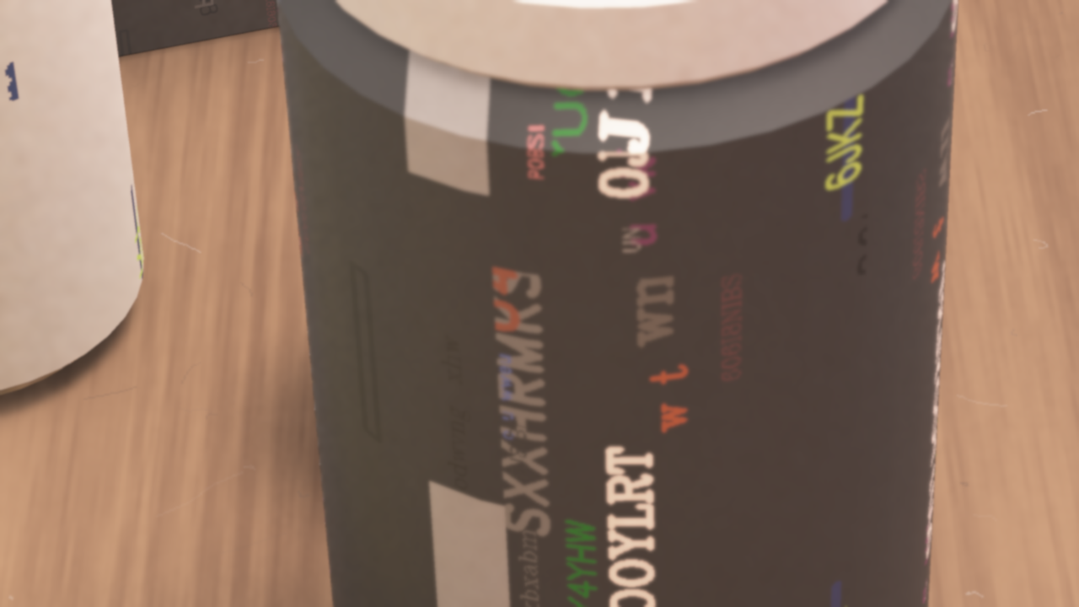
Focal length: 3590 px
Depth-wise, of the spot at pixel (679, 389) and the spot at pixel (108, 88), the nearer is the spot at pixel (679, 389).
The z-distance from the camera to the spot at pixel (567, 291) is 42.9cm.
Between the spot at pixel (480, 18) and the spot at pixel (232, 27), the one more in the foreground is the spot at pixel (480, 18).
